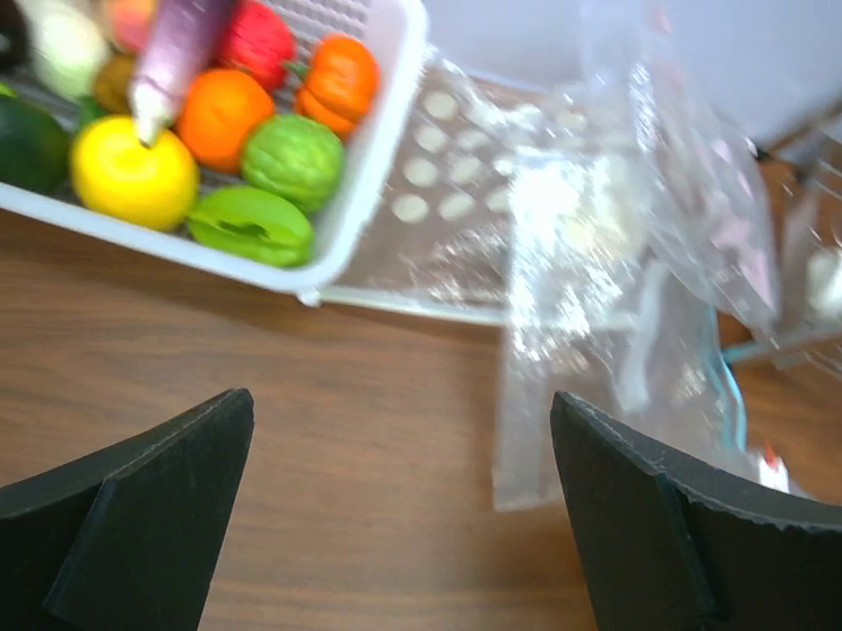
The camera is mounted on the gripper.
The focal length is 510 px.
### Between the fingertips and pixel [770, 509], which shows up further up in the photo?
The fingertips

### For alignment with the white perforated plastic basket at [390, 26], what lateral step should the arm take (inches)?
Left: 0.8 in

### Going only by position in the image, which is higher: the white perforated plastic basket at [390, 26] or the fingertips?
The white perforated plastic basket at [390, 26]

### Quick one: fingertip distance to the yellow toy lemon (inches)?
11.6 in

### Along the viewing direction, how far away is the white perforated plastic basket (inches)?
15.7 in

